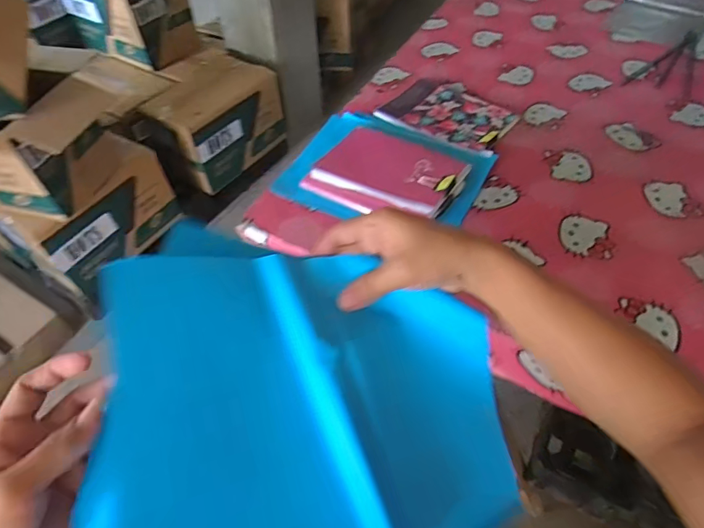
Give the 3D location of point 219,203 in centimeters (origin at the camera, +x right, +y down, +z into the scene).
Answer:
(-54.4, -25.0, 186.5)

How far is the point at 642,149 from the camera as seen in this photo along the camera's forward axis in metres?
0.792

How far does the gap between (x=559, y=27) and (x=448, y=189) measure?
2.328 feet

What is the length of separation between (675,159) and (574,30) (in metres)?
0.466

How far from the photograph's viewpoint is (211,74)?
1.847 meters

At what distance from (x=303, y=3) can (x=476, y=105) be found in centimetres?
130.3

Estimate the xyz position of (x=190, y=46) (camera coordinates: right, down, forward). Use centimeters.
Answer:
(-66.8, -89.6, 186.9)

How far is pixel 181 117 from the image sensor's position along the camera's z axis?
1635 mm

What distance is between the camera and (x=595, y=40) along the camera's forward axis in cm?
105.6

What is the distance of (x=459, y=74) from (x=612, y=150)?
1.147 feet

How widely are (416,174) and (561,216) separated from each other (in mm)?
231

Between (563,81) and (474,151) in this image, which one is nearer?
(474,151)

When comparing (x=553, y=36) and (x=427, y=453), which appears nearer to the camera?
(x=427, y=453)

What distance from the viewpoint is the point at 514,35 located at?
1.071 meters

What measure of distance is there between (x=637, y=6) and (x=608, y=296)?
3.330 ft

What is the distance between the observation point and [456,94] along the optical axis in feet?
2.968

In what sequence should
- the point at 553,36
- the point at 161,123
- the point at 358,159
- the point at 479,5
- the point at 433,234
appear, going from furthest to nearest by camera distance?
the point at 161,123 > the point at 479,5 > the point at 553,36 > the point at 358,159 > the point at 433,234

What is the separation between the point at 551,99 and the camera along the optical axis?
91.8 cm

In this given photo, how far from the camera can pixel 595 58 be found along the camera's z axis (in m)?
1.003

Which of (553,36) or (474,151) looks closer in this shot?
(474,151)

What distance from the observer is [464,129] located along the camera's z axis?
83.0cm

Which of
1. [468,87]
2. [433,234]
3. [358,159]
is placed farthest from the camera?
[468,87]

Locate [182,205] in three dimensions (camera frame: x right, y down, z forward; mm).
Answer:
(-682, -234, 1819)
